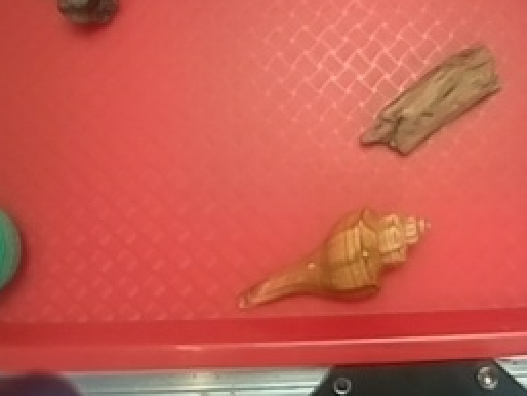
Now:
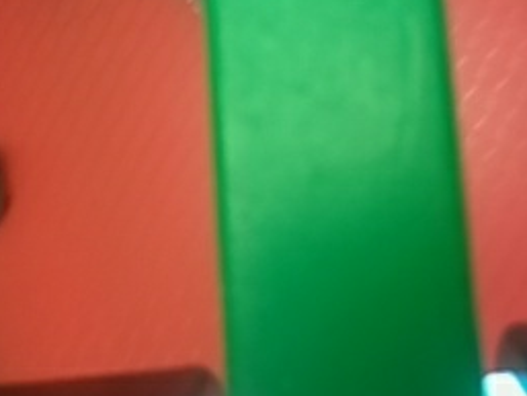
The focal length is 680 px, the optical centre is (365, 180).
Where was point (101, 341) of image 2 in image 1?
[179, 150]
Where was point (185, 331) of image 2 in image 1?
[259, 157]
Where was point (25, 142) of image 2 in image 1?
out of view
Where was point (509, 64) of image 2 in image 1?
out of view
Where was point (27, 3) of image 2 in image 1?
out of view
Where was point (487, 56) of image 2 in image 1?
out of view
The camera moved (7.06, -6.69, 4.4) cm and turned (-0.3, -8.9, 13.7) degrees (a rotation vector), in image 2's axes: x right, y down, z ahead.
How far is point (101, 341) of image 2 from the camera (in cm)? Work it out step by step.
In image 1: (179, 150)
Lens distortion: small
With the camera's turn undone = (179, 150) rotated by (0.3, 8.9, -13.7) degrees = (286, 179)
Disparity in x = 286 - 101 = 185 px
Pixels from centre = 286 - 365 = -79 px
Depth = (focal length * move right - pixels from centre * move ahead) / disparity = (680 * 7.06 - (-79) * 4.4) / 185 = (4800.8 - (-347.6)) / 185 = 5148.4 / 185 = 27.8 cm
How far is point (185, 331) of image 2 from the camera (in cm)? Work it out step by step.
In image 1: (259, 157)
Lens distortion: small
With the camera's turn undone = (259, 157) rotated by (0.3, 8.9, -13.7) degrees = (362, 167)
Disparity in x = 362 - 185 = 177 px
Pixels from centre = 362 - 365 = -3 px
Depth = (focal length * move right - pixels from centre * move ahead) / disparity = (680 * 7.06 - (-3) * 4.4) / 177 = (4800.8 - (-13.2)) / 177 = 4814 / 177 = 27.2 cm
